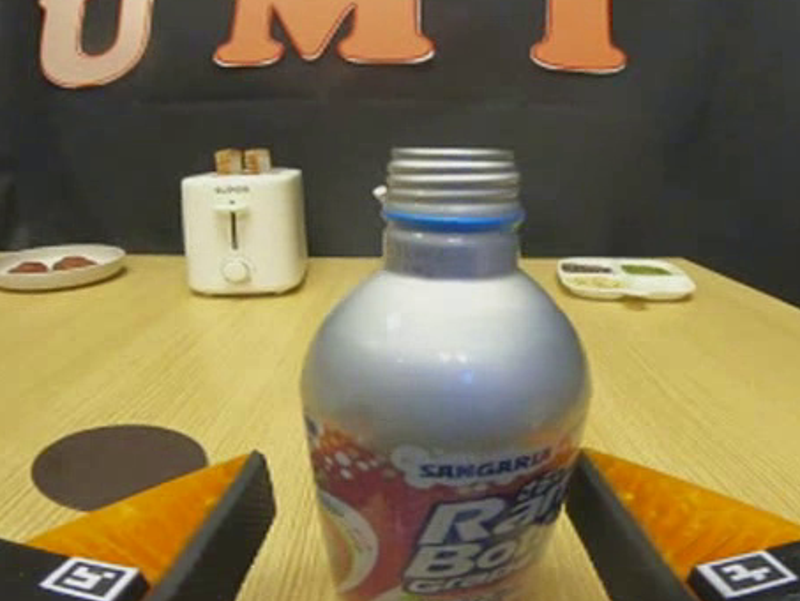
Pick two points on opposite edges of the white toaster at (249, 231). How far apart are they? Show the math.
Real span ≈ 15.6 cm
Edge pixels: (183, 235), (305, 229)
Span in the image = √((305 - 183)² + (235 - 229)²) = 122 px
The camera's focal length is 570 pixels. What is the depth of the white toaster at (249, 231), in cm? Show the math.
Distance from the camera = focal length · real span / span in the image = 570 · 15.6 / 122 = 72.9 cm
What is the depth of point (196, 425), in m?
0.341
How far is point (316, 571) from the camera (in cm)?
20.2
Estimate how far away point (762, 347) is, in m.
0.449
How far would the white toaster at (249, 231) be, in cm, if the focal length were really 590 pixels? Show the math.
Distance from the camera = focal length · real span / span in the image = 590 · 15.6 / 122 = 75.4 cm
